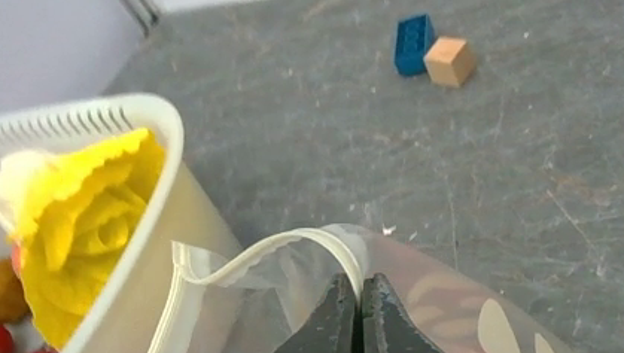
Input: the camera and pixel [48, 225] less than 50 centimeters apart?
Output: yes
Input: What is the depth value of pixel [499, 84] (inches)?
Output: around 21.5 inches
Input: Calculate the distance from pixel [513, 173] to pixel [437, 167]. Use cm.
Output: around 6.4 centimeters
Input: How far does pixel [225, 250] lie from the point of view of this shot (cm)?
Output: around 48.4 centimeters
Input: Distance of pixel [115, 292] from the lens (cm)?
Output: around 36.4 centimeters
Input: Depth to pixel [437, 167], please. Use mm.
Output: around 513 millimeters
